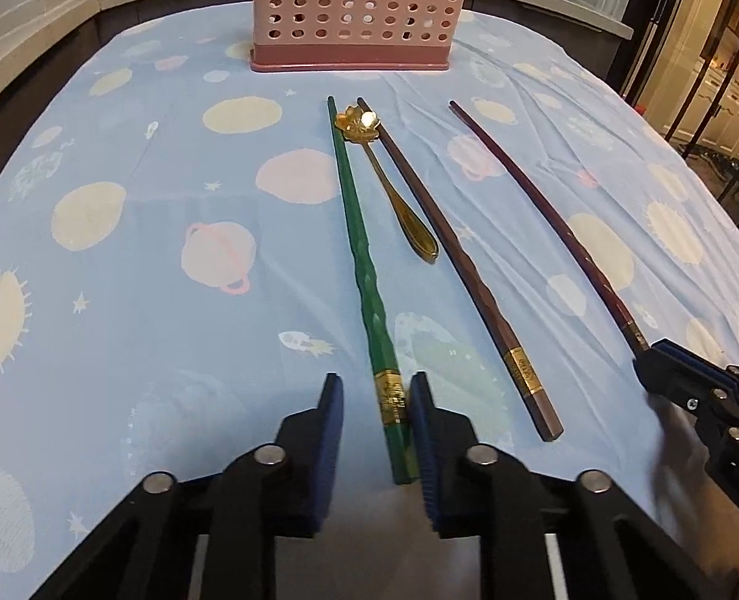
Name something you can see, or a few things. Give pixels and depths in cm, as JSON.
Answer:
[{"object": "pink perforated utensil holder", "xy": [352, 4], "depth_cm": 22.8}, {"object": "dark red chopstick", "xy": [550, 215], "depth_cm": 19.3}]

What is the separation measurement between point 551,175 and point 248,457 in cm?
23.7

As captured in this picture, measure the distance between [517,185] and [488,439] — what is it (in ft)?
0.495

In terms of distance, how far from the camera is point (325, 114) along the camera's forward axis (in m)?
0.224

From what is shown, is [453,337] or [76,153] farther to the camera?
[76,153]

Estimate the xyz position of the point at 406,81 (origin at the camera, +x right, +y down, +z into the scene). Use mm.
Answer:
(30, -179, 271)

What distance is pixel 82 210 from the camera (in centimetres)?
15.8

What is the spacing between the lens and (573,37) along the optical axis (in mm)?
695

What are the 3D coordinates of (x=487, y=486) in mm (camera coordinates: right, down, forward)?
(25, 40, 70)

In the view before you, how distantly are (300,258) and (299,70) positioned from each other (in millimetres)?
200

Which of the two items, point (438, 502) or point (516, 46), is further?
point (516, 46)

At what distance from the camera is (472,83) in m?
0.287

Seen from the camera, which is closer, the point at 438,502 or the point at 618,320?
the point at 438,502

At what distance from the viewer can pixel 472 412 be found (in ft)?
0.422

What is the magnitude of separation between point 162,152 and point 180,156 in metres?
0.015

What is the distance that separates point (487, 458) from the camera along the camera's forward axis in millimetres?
76

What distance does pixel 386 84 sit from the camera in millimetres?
259

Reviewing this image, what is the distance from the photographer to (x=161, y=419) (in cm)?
11.3
